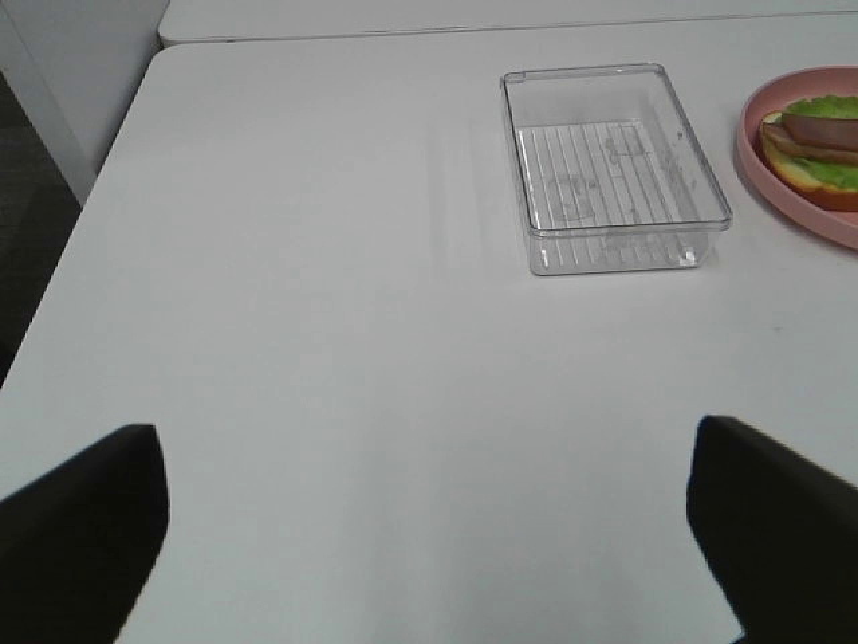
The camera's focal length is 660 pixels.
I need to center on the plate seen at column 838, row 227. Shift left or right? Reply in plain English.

In the photo, the plate seen at column 838, row 227 is found to the right of the gripper.

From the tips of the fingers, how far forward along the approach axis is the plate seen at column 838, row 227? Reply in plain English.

In the gripper's forward direction, the gap from the tips to the plate seen at column 838, row 227 measures 0.339 m.

